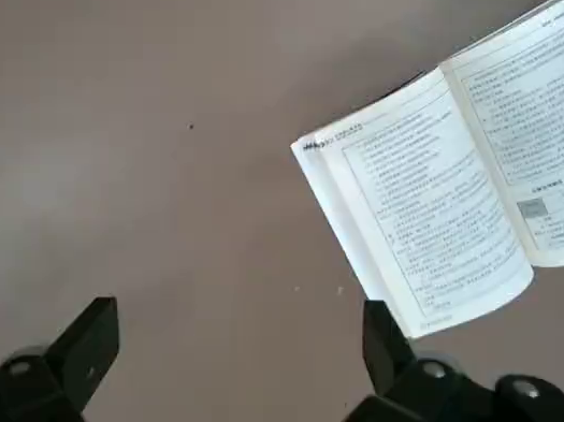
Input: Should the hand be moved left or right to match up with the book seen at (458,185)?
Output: Right, I think.
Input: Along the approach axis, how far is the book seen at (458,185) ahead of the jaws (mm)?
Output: Looks like 241 millimetres.
